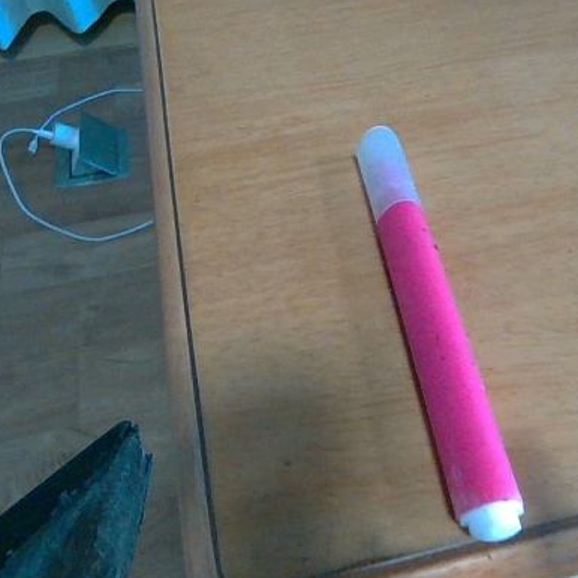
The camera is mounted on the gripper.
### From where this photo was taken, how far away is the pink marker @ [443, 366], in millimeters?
150 millimeters

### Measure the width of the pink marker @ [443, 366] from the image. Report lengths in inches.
0.6 inches

